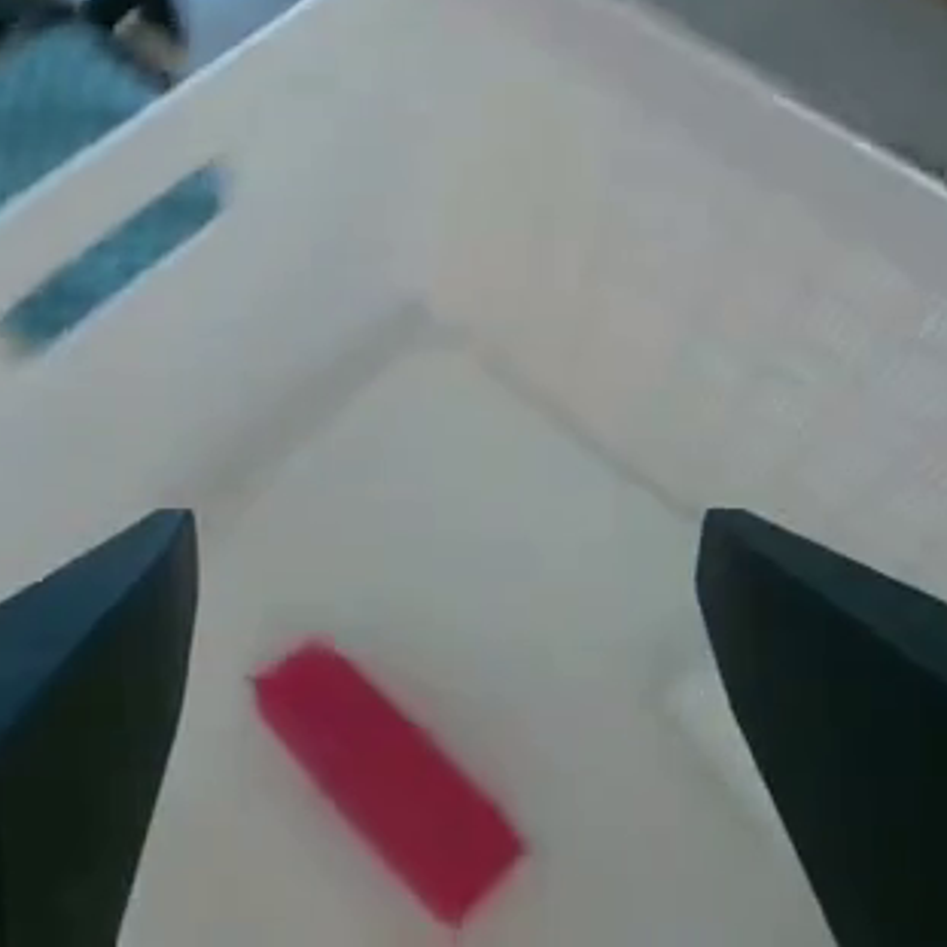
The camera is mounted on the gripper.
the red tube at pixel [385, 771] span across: 4.3 cm.
